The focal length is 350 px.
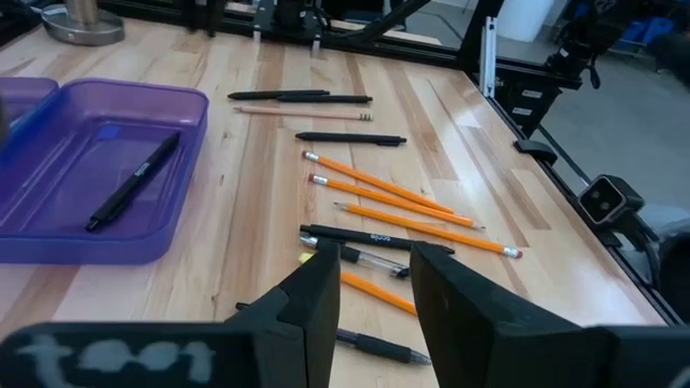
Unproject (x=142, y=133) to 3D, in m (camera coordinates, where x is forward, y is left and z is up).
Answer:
(0.365, 0.215, 0.068)

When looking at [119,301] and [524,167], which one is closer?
[119,301]

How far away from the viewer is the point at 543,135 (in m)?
2.488

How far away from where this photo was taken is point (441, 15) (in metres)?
3.558

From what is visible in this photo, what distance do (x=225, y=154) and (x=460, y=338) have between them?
1.128ft

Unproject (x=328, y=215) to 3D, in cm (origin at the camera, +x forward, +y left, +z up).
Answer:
(33.5, 1.8, -1.7)

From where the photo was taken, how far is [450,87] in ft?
2.078

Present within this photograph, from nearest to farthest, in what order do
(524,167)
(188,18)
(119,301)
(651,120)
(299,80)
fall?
(119,301), (524,167), (299,80), (188,18), (651,120)

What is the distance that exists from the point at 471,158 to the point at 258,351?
0.468m

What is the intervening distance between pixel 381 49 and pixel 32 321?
0.641 metres

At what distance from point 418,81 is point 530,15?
370.5cm

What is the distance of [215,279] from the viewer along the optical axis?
260mm

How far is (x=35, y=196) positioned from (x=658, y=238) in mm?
580

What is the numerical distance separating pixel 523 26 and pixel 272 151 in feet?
13.246

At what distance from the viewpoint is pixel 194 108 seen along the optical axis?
37.9 centimetres

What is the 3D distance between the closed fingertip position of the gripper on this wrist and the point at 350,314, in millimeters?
167

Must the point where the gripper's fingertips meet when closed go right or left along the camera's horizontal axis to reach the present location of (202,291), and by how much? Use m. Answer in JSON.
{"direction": "left", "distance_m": 0.115}

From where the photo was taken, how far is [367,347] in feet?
0.790

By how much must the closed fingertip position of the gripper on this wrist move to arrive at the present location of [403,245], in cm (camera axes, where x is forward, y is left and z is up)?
(20.8, -4.1, -2.4)

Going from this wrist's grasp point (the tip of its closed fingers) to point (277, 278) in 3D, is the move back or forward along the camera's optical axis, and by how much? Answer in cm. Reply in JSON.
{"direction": "forward", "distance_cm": 16.3}

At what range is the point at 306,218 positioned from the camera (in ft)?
1.069

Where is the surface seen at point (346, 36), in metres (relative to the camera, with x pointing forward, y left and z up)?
(0.657, 0.002, 0.305)

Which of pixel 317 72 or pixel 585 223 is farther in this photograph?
pixel 317 72

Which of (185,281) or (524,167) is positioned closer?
(185,281)

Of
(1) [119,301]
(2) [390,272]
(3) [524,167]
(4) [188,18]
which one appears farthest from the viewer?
(4) [188,18]

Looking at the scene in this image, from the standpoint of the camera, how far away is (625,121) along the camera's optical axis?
2.973 meters

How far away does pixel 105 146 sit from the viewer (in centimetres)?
33.9
